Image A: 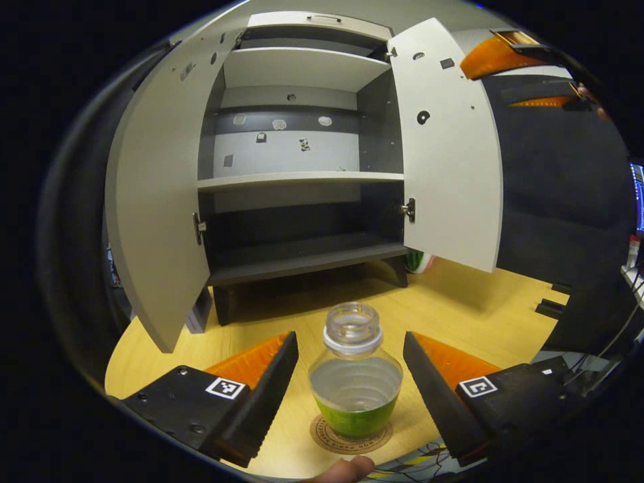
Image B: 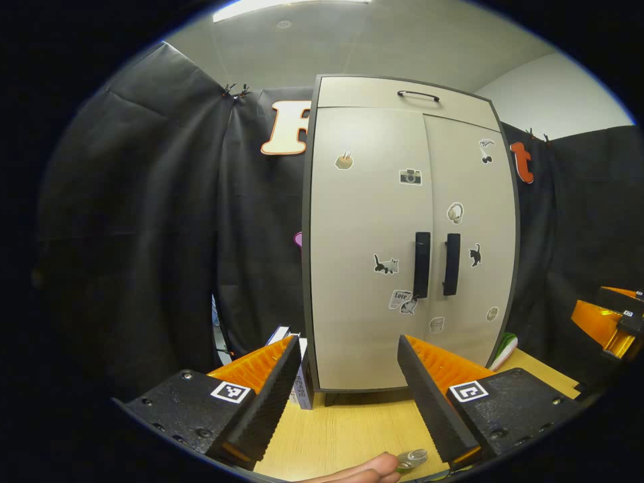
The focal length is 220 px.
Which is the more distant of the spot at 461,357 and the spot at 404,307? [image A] The spot at 404,307.
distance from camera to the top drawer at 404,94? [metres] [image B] 0.401 m.
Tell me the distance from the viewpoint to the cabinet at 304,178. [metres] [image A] 0.410 m.
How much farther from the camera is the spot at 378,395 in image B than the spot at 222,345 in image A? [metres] 0.168 m.
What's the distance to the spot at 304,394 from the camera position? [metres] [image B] 0.490 m.
